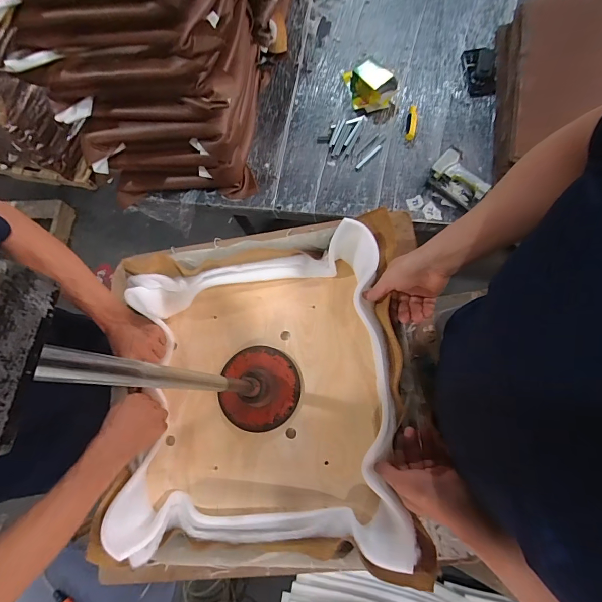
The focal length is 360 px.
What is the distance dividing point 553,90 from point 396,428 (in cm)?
97.5

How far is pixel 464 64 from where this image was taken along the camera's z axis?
111.6 cm

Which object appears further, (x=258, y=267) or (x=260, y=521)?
(x=258, y=267)

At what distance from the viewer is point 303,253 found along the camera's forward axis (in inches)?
26.54

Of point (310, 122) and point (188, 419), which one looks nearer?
point (188, 419)

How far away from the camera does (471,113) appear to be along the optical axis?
1.082 metres

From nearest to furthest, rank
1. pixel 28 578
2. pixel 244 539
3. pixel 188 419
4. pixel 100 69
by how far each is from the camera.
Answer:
1. pixel 28 578
2. pixel 244 539
3. pixel 188 419
4. pixel 100 69

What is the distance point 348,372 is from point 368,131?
0.827 metres

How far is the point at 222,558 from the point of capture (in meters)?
0.559

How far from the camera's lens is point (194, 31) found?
73.9 centimetres

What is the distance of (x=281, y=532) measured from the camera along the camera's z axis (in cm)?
56.5

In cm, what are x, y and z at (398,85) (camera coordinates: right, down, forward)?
(30.5, -67.3, 112.4)

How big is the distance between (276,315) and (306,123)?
79.6 cm

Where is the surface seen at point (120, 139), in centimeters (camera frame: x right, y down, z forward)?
(-49.8, -44.6, 99.2)

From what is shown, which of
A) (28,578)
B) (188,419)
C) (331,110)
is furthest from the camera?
(331,110)

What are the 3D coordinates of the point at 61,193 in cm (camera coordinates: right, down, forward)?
(-155.7, -69.9, 234.3)

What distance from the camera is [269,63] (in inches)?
48.62

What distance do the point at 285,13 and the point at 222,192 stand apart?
0.689 meters

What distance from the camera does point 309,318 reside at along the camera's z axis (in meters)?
0.666

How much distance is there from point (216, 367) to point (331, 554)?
1.153ft

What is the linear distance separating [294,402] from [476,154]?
0.900 meters

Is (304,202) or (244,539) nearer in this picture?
(244,539)

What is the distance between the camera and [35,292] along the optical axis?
151 mm
